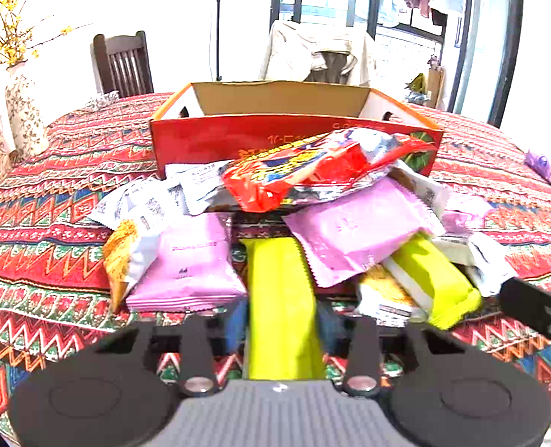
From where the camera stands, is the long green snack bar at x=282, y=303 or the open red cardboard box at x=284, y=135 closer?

long green snack bar

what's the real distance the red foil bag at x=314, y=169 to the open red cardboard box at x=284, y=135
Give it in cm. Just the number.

10.8

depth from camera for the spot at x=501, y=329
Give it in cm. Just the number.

14.6

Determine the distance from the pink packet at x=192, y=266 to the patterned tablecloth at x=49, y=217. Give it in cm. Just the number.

21.1

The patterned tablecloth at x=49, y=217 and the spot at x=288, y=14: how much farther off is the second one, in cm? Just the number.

139.8

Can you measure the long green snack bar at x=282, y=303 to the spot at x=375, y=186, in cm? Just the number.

10.8

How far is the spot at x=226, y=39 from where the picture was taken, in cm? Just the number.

150.8

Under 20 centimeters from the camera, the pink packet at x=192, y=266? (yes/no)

yes

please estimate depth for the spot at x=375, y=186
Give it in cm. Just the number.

18.9

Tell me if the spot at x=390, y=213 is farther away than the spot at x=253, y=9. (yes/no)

no

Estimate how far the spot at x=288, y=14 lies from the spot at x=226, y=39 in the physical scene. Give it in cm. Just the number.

54.5

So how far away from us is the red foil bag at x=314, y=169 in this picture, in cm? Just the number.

17.3

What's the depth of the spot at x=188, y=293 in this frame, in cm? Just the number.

16.1

